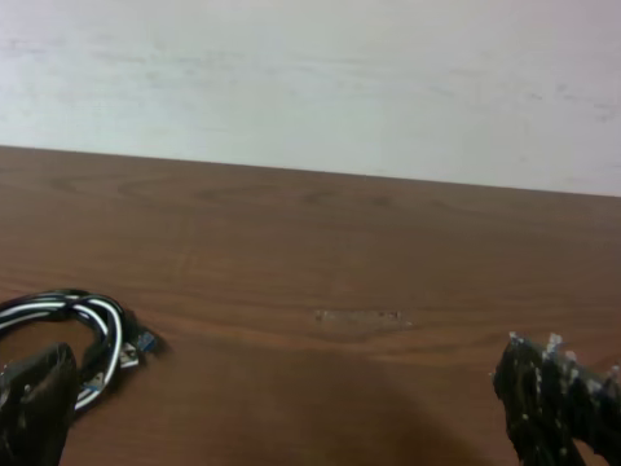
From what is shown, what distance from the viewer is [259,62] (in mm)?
546

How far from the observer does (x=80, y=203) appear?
1.577 ft

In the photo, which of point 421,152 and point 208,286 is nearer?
point 208,286

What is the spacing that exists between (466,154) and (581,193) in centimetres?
18.0

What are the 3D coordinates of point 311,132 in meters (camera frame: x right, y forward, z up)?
(0.000, 0.593, 0.141)

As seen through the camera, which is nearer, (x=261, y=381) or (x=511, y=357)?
(x=511, y=357)

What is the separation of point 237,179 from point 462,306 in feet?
1.086

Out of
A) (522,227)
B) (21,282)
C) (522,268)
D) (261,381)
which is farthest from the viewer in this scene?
(522,227)

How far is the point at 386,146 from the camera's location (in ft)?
1.974

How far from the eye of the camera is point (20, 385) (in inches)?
2.79

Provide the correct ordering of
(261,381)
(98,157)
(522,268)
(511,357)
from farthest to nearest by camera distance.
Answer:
(98,157)
(522,268)
(261,381)
(511,357)

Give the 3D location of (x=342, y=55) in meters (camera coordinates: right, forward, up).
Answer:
(0.040, 0.542, 0.229)

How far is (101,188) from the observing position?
0.517 meters

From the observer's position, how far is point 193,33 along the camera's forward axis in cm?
52.9

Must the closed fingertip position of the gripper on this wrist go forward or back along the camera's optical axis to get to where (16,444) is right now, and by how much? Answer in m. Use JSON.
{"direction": "back", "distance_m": 0.023}

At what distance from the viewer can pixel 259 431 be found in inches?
10.37

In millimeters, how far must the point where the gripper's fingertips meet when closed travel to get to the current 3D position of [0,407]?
53

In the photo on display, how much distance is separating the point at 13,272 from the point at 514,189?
622 millimetres

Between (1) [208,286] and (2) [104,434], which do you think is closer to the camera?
(2) [104,434]

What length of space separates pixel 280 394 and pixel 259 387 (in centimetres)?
1.5

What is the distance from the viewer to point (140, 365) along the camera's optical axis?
29.5 cm

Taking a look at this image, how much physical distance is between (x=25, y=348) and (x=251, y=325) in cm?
17.0

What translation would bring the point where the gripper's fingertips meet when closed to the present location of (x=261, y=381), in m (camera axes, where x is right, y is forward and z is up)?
(-0.027, 0.202, -0.071)

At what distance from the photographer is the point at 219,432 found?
25.9 centimetres

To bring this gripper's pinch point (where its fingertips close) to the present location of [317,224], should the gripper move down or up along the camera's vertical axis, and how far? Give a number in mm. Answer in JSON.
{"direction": "up", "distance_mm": 44}

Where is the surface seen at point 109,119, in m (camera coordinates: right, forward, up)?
(-0.293, 0.587, 0.165)

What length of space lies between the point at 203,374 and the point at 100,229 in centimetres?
23.2
